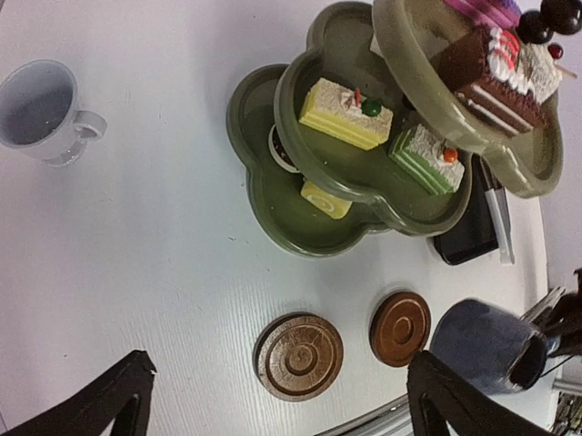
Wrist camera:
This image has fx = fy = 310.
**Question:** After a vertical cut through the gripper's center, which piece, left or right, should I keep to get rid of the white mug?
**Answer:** right

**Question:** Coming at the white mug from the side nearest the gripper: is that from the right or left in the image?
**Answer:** right

